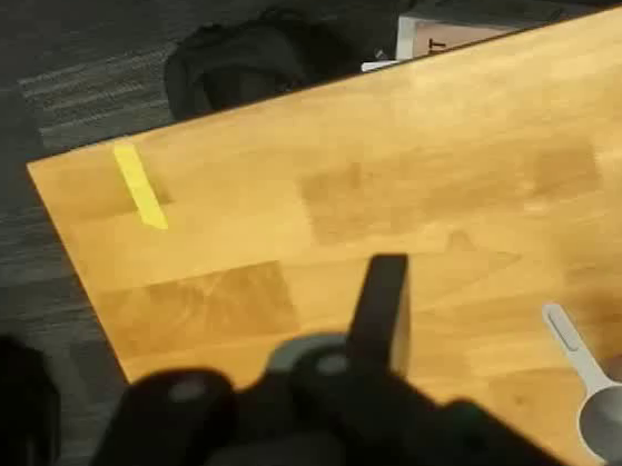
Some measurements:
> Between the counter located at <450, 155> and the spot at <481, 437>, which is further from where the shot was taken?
the counter located at <450, 155>
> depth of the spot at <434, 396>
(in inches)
31.1 in
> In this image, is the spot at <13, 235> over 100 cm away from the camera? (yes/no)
yes
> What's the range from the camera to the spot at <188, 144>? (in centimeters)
78.5 cm
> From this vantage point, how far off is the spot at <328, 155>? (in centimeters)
73.1 cm
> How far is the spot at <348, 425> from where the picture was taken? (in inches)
4.1 in
